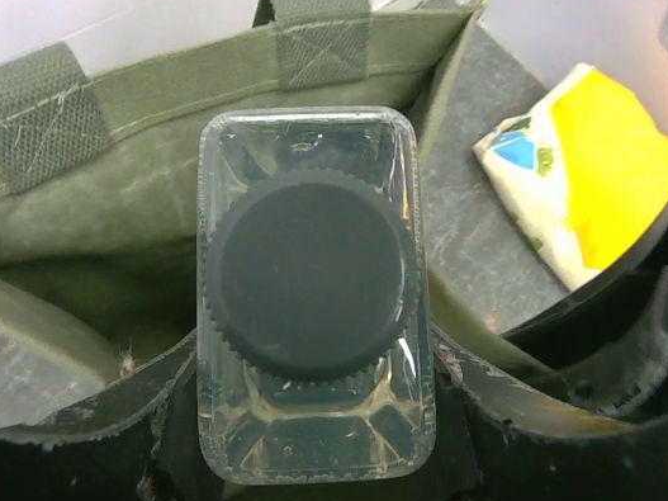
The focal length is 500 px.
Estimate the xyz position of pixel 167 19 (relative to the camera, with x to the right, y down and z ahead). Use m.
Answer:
(-0.131, -0.182, 0.386)

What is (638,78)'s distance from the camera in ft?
1.804

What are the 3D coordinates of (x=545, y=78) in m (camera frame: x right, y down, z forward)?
(0.261, -0.213, 0.610)

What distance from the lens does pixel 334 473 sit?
92 mm

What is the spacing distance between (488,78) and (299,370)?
0.589m

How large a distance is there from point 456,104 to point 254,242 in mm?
534

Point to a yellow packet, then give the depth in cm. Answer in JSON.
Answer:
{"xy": [584, 170], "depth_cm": 49.4}

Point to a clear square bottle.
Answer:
(312, 291)

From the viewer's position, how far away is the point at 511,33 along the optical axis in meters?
0.642

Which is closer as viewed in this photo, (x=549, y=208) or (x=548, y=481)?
(x=548, y=481)

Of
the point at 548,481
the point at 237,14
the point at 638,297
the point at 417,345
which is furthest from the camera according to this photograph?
the point at 237,14

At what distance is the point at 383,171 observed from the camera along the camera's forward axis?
0.097 meters

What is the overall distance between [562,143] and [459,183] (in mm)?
108

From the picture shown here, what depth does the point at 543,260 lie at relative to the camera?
0.504 meters

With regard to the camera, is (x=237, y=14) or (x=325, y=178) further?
(x=237, y=14)

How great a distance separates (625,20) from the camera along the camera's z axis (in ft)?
1.732

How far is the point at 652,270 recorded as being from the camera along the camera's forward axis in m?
0.136

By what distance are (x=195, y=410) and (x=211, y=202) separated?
38mm

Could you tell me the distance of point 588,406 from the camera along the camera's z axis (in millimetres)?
124
